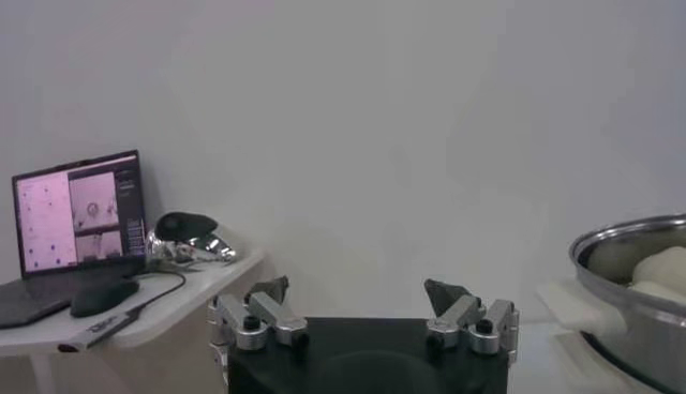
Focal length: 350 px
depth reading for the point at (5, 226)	925 millimeters.
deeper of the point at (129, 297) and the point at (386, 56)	The point at (386, 56).
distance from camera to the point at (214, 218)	772 millimeters.
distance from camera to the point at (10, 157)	906 millimeters.
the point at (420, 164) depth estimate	659 millimeters.
